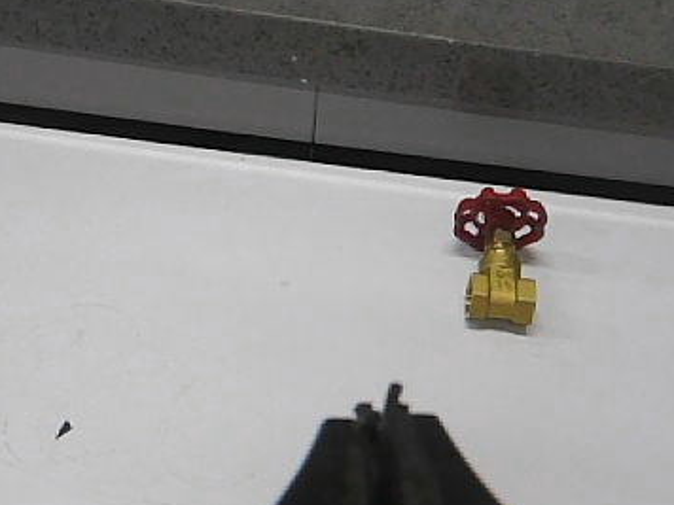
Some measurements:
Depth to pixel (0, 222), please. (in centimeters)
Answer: 52.2cm.
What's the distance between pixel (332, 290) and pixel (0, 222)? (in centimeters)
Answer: 18.7cm.
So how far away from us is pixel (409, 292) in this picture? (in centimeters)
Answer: 50.3cm.
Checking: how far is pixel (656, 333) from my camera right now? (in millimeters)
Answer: 493mm.
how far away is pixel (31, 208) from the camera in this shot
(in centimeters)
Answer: 53.3cm.
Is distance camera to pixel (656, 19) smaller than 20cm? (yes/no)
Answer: No.
